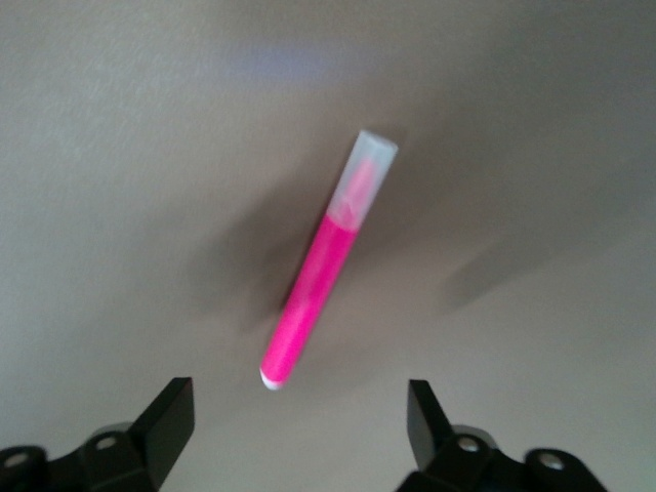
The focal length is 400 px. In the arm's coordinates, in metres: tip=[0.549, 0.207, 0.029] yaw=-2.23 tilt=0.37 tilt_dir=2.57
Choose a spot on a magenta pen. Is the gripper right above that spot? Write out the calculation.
Magenta pen: at (319, 277)
Going straight down, the gripper lands at: (305, 339)
Offset right in the image ~ 0.008 m
Offset up in the image ~ 0.035 m
Image right, in the arm's axes = (cos(yaw), sin(yaw)) = (cos(-2.23), sin(-2.23)) = (-0.612, -0.790)
Image up, in the arm's axes = (-sin(yaw), cos(yaw)) = (0.790, -0.612)
Move = offset right * image right + offset up * image up = 0.008 * (-0.612, -0.790) + 0.035 * (0.790, -0.612) = (0.023, -0.028) m
Target = tip + move = (0.549, 0.207) + (0.023, -0.028) = (0.572, 0.179) m
Length of the move = sqrt(0.023**2 + (-0.028)**2) = 0.036 m
Lined up (within 0.02 m)? 0.036 >= 0.02, so no
